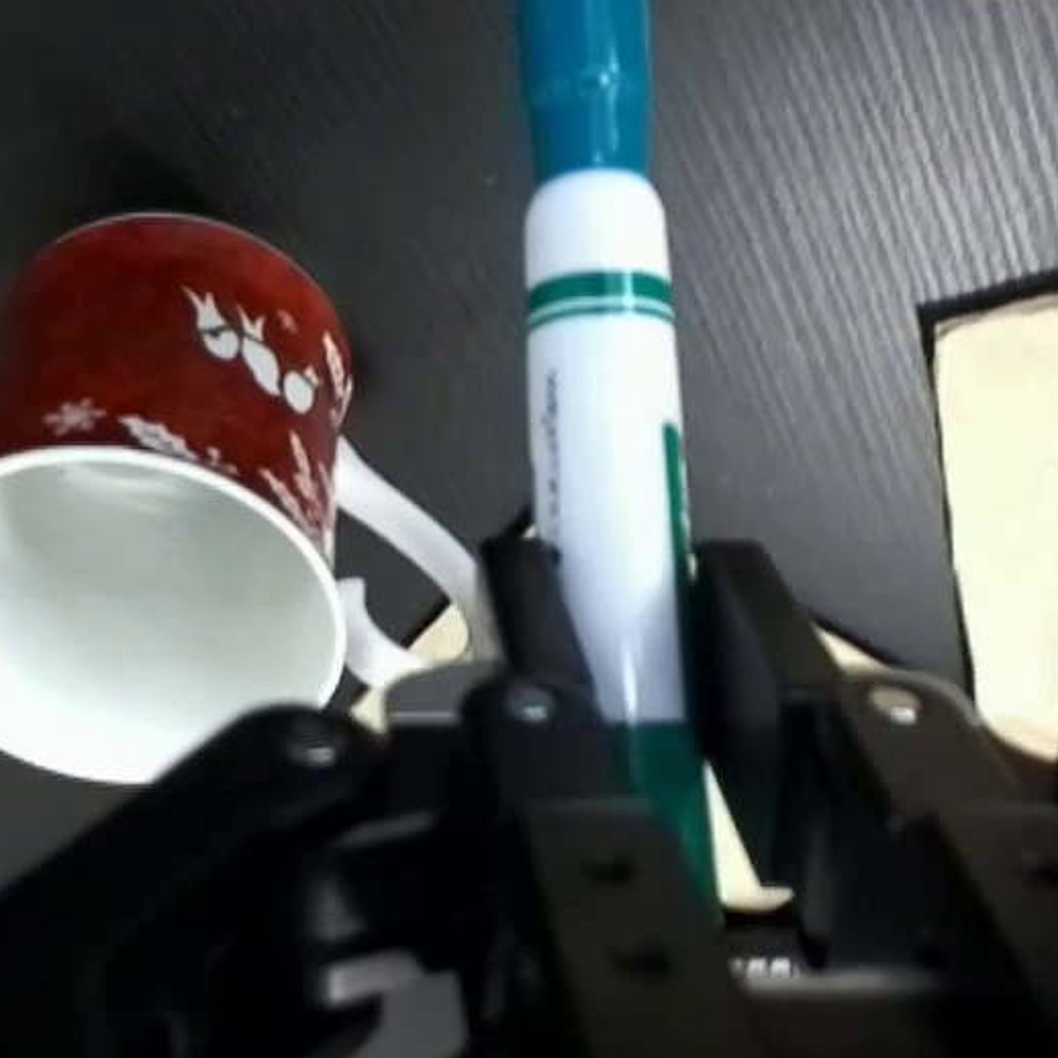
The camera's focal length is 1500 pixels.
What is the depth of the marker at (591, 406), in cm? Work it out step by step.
Real size ≈ 1.7 cm
Endpoints: (530, 411), (679, 400)
Size in the image = sqrt((679 - 530)^2 + (411 - 400)^2) = 149 px
Distance from the camera = focal length * real size / size in the image = 1500 * 1.7 / 149 = 17.1 cm
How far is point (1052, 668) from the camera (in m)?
0.439
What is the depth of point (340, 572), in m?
0.425
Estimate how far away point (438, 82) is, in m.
0.334
